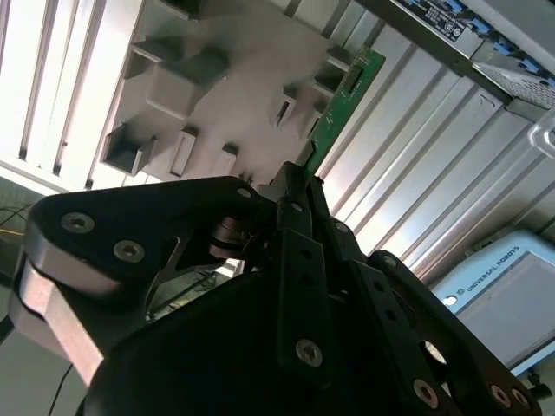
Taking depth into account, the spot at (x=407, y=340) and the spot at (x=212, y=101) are 0.323 meters apart.
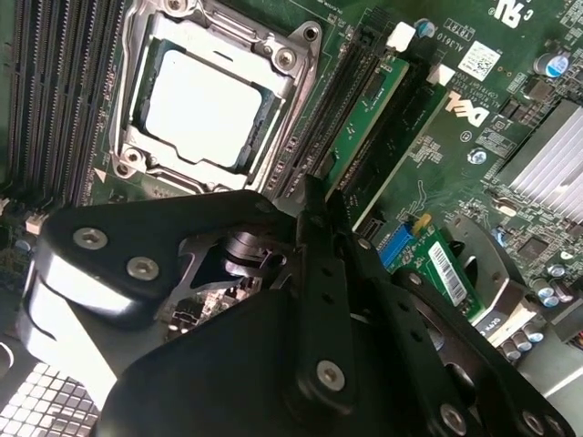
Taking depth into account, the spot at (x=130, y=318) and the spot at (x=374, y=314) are 0.059 meters apart.
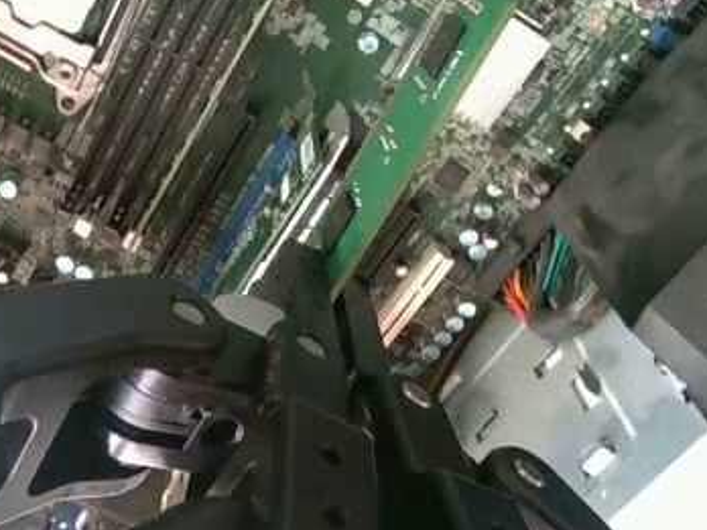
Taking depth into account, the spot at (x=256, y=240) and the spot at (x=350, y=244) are 0.145 meters apart.
